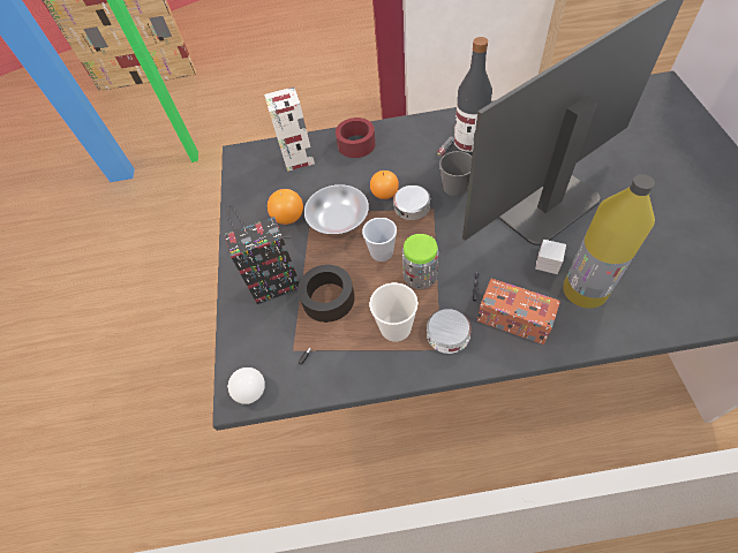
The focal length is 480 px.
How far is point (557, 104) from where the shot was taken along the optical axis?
0.85 meters

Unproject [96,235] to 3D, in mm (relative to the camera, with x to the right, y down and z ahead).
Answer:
(-1185, -178, 2107)

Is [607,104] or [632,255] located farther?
[607,104]

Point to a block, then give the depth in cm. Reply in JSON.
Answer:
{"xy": [550, 256], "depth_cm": 98.9}

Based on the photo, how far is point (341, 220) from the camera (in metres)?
1.14

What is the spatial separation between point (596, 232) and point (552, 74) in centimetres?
26.8

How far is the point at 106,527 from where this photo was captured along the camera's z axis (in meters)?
1.45

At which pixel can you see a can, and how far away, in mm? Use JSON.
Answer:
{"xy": [449, 331], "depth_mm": 926}

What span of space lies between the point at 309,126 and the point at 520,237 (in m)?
1.59

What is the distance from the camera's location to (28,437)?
162.8 centimetres

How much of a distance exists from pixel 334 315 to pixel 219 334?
0.25m

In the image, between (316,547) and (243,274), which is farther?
(243,274)

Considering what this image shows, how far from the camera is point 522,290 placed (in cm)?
92.6

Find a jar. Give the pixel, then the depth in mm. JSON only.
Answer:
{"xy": [420, 260], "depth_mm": 936}

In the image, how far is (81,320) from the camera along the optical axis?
73.56 inches

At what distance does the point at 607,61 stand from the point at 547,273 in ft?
1.35

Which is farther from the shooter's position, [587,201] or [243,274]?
[587,201]

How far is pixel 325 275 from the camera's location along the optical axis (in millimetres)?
1025

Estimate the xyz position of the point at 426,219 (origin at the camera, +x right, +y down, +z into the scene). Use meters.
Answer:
(0.133, -0.133, 1.127)

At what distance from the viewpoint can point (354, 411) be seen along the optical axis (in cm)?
158.0
